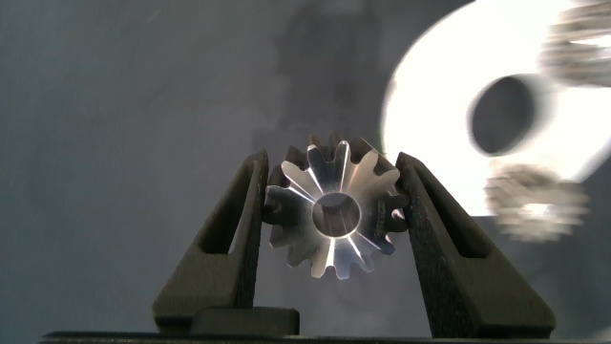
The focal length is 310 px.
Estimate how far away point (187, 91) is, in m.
0.194
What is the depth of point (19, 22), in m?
0.180
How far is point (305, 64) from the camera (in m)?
0.187
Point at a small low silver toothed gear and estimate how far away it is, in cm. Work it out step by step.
Pixel: (312, 220)
Opposite edges: (328, 146), (344, 278)
Span in pixels = √((344 − 328)² + (278 − 146)²) = 133 px
True span ≈ 4.8 cm
Distance from the camera = focal length × true span ÷ span in pixels = 310 × 4.8 ÷ 133 = 11.2 cm
